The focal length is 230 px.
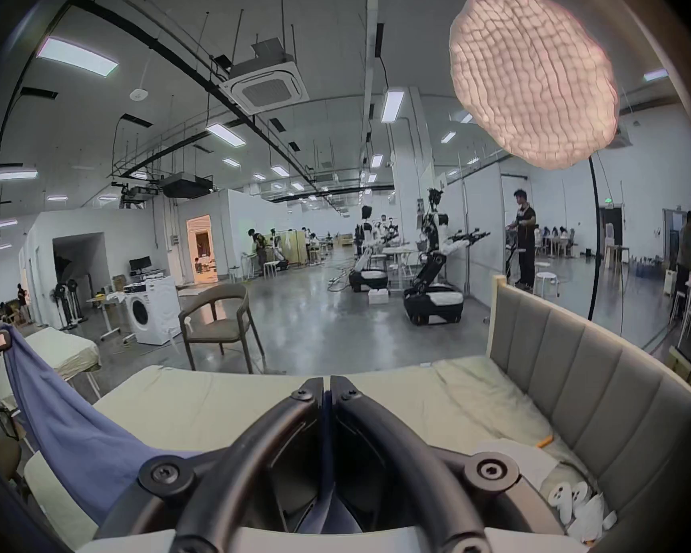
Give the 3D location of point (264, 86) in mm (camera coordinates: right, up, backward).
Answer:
(-1041, 2595, -2260)

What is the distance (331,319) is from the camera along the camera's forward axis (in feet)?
10.018

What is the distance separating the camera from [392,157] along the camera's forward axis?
570.5 cm

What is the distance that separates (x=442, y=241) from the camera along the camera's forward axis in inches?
91.41

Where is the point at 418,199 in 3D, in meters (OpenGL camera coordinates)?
(1.963, 2.045, -5.657)

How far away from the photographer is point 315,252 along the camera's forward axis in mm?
7660

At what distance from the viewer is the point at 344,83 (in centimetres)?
460.7

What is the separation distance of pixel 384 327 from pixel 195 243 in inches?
302.92

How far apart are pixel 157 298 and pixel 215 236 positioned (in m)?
5.209

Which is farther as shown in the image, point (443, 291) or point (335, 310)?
point (335, 310)

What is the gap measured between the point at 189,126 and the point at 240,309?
22.106 feet

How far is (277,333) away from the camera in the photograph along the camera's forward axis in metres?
2.717

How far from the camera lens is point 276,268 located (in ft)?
24.218

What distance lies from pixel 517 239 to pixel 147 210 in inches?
408.50

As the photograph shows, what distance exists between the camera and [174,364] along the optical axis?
182.3cm

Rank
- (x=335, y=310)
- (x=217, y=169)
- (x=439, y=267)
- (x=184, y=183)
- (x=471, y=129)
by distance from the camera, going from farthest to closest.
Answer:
(x=217, y=169)
(x=471, y=129)
(x=184, y=183)
(x=335, y=310)
(x=439, y=267)

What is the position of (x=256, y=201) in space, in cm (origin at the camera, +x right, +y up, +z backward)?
(-330.0, 282.7, -780.7)

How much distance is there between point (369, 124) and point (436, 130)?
277.1 cm

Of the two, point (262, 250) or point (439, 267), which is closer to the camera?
point (439, 267)

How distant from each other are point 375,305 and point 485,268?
1668 millimetres

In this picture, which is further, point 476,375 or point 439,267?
point 439,267

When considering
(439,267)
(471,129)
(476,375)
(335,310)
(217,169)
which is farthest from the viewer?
(217,169)

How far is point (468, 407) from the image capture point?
0.656 m
